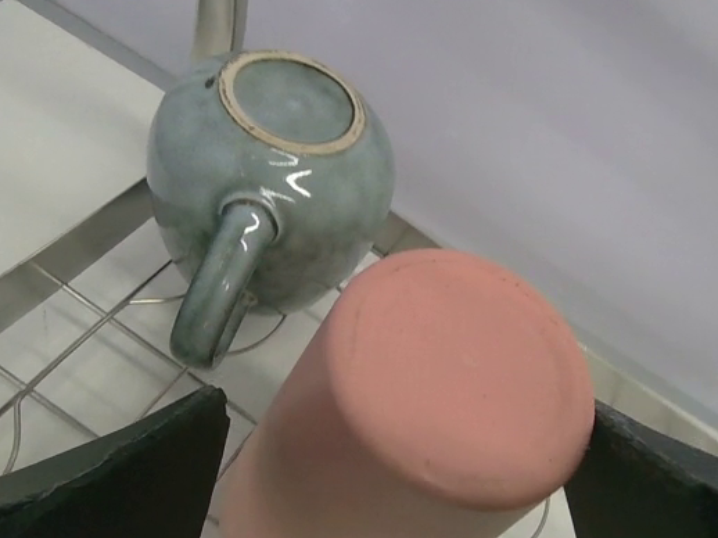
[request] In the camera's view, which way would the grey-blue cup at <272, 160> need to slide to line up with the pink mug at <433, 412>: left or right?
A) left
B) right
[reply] B)
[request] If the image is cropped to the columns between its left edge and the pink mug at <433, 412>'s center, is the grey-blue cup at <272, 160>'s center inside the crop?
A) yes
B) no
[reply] A)
